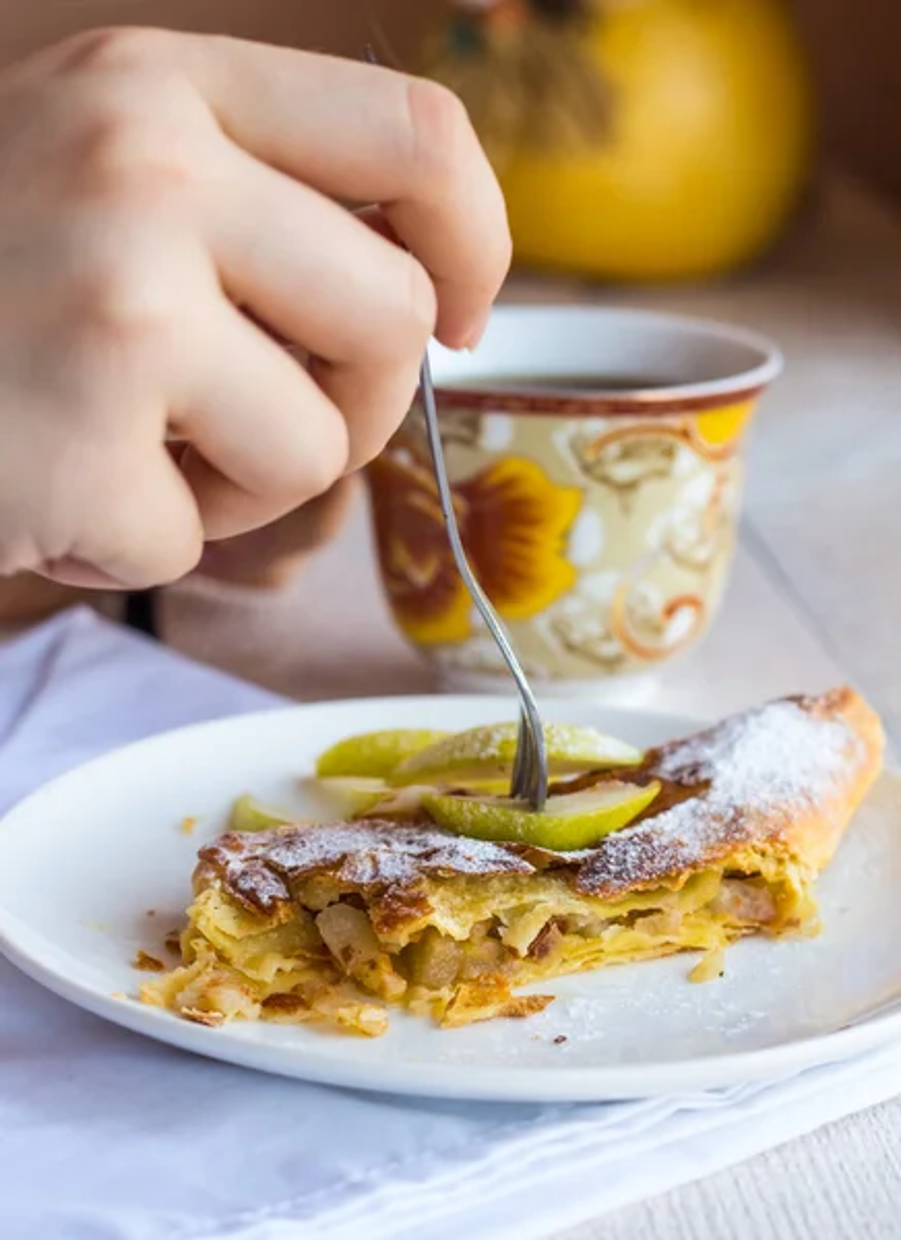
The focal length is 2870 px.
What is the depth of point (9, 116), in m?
0.404
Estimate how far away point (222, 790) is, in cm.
55.6
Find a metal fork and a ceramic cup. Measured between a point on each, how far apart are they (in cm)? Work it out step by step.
Metal fork: pixel (525, 697), depth ~ 52.4 cm
Ceramic cup: pixel (575, 492), depth ~ 62.6 cm
Difference in the image plane ~ 4.4 cm
Depth difference = 62.6 - 52.4 = 10.2 cm
Straight-line distance = sqrt(difference in the image plane**2 + depth difference**2) = sqrt(4.4**2 + 10.2**2) = 11.1 cm
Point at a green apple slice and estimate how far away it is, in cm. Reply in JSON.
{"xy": [503, 753], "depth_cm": 54.1}
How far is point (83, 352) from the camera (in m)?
0.389
